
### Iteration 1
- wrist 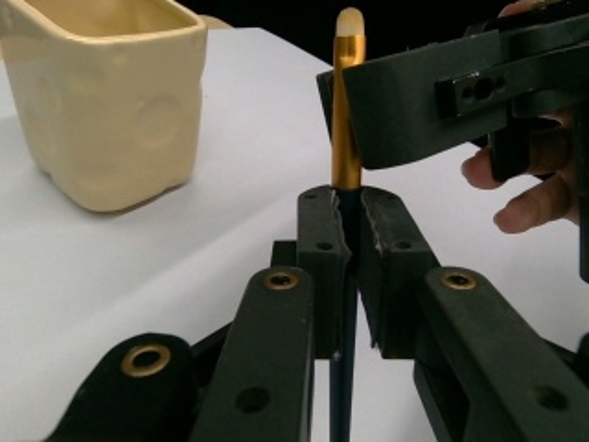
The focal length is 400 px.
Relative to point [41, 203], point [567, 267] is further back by 0.077 metres.
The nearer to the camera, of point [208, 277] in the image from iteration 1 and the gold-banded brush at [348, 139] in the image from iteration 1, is the gold-banded brush at [348, 139] in the image from iteration 1.

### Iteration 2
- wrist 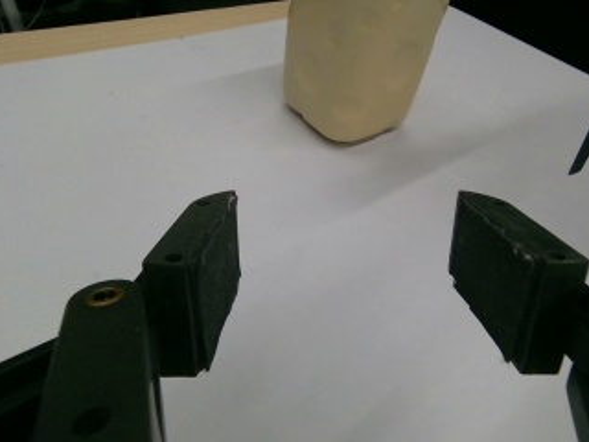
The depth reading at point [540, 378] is 0.189 metres.
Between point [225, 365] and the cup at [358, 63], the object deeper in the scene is the cup at [358, 63].
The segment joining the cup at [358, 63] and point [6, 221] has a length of 0.216 metres.

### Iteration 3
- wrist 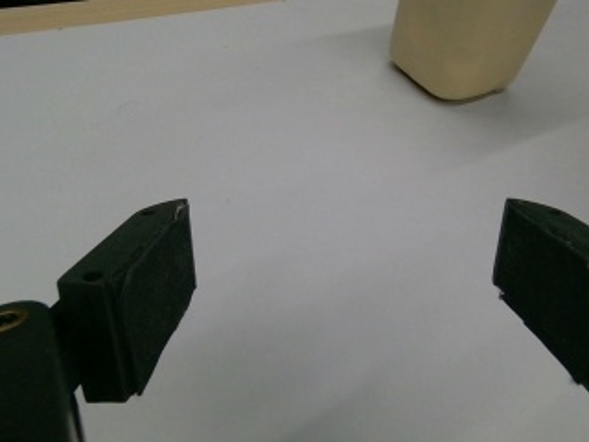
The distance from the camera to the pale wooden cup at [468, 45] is 0.253 metres.
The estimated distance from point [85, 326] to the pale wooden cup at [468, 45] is 0.271 metres.
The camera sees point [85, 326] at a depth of 0.071 metres.
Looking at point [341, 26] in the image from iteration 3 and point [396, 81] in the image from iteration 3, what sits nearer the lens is point [396, 81] in the image from iteration 3.
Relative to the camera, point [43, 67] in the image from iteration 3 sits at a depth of 0.283 metres.
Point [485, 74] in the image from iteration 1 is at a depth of 0.088 metres.
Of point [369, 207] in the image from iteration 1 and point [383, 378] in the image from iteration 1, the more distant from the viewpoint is point [383, 378] in the image from iteration 1.
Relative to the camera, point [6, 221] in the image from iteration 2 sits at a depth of 0.219 metres.
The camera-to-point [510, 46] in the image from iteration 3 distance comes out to 0.264 metres.
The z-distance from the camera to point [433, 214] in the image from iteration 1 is 0.337 metres.
